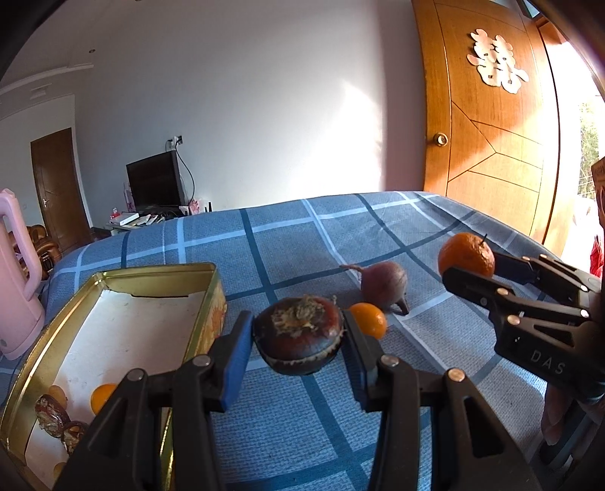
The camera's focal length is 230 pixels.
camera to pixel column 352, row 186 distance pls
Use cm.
About 120.2 centimeters
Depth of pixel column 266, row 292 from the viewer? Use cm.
About 26.7 centimeters
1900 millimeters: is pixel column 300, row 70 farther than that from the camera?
No
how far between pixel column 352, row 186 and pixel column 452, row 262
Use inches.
About 45.7 inches
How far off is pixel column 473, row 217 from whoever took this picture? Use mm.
About 331 millimeters
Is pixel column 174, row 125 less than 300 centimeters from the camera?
Yes
